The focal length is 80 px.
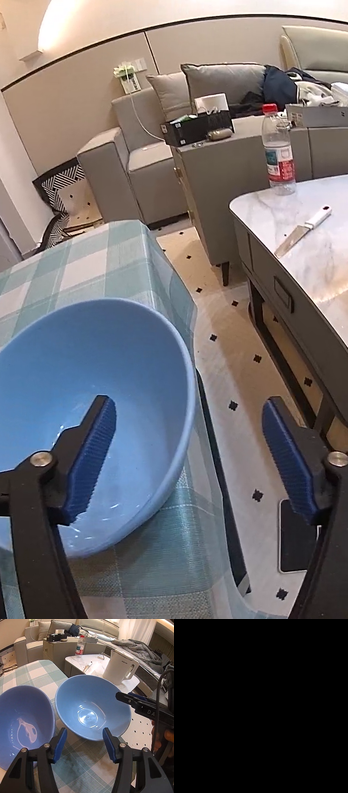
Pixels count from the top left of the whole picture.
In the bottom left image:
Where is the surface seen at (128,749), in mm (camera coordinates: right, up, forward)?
(41, -43, 65)

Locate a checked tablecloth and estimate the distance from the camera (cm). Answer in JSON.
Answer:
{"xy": [43, 672], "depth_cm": 31.0}

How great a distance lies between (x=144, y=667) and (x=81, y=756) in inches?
54.06

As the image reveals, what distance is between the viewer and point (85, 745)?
0.188 meters

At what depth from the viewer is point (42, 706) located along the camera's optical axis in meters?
0.145

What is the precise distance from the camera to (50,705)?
128 millimetres

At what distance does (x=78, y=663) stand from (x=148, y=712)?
0.623 meters

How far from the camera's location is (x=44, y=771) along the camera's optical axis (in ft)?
0.130

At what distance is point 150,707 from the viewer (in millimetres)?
102

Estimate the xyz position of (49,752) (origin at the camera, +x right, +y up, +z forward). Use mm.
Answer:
(-35, -44, 64)

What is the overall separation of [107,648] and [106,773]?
1.640 meters

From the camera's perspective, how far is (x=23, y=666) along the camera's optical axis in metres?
0.314

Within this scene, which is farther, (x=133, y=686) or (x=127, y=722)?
(x=133, y=686)

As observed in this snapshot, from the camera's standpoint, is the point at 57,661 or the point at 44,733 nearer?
the point at 44,733

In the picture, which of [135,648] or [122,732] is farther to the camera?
[135,648]

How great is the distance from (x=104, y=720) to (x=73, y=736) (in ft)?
0.308

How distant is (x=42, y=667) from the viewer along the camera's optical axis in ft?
1.089

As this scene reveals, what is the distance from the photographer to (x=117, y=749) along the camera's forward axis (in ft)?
0.224
